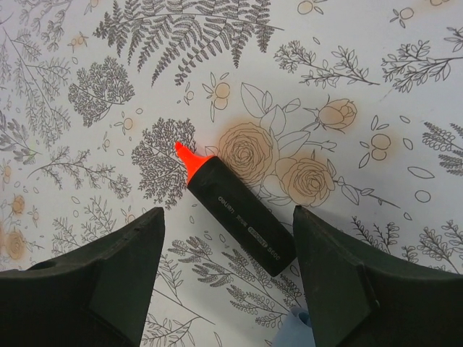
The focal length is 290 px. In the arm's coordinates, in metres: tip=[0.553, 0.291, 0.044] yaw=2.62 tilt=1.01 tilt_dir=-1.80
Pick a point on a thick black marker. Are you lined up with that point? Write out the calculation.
Thick black marker: at (214, 184)
Spot straight below the gripper: (237, 212)
Offset right in the picture ≈ -0.014 m
Offset up in the picture ≈ 0.016 m
Picture right, in the arm's axes = (cos(yaw), sin(yaw)) = (cos(2.62), sin(2.62)) = (-0.867, 0.498)
Picture up, in the arm's axes = (-sin(yaw), cos(yaw)) = (-0.498, -0.867)
Move = offset right · picture right + offset up · picture up = -0.014 · (-0.867, 0.498) + 0.016 · (-0.498, -0.867) = (0.004, -0.021) m
Goal = tip + move = (0.553, 0.291) + (0.004, -0.021) = (0.557, 0.270) m
Distance to move = √(0.004² + (-0.021)²) = 0.021 m
Lined up (within 0.02 m)? 0.021 ≥ 0.02, so no
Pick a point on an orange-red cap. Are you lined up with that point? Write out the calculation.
Orange-red cap: at (193, 162)
Spot straight below the gripper: (237, 212)
Offset right in the picture ≈ -0.030 m
Offset up in the picture ≈ 0.030 m
Picture right, in the arm's axes = (cos(yaw), sin(yaw)) = (cos(2.62), sin(2.62)) = (-0.867, 0.498)
Picture up, in the arm's axes = (-sin(yaw), cos(yaw)) = (-0.498, -0.867)
Move = offset right · picture right + offset up · picture up = -0.030 · (-0.867, 0.498) + 0.030 · (-0.498, -0.867) = (0.011, -0.041) m
Goal = tip + move = (0.553, 0.291) + (0.011, -0.041) = (0.564, 0.250) m
Distance to move = √(0.011² + (-0.041)²) = 0.042 m
Lined up (within 0.02 m)? 0.042 ≥ 0.02, so no
